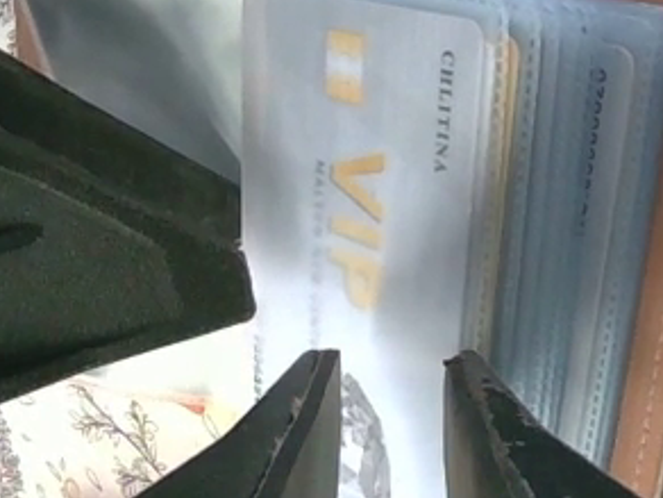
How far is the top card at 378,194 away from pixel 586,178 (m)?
0.034 metres

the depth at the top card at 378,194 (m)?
Somewhere near 0.155 metres.

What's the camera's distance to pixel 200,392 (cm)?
It's 23.7 centimetres away.

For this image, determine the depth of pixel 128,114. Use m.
Depth: 0.201 metres.

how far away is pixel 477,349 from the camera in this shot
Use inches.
5.8 inches or so.

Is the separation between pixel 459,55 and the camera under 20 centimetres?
Yep

